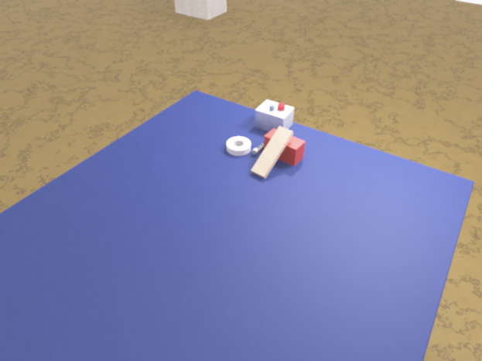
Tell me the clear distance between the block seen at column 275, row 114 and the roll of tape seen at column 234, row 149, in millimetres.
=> approximately 93mm
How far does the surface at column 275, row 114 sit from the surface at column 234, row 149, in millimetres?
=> approximately 183mm
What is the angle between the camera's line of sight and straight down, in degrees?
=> approximately 50 deg
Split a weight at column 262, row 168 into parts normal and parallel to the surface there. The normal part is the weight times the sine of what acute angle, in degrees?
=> approximately 59 deg
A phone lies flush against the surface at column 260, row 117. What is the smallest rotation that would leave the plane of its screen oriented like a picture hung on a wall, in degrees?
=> approximately 0 deg
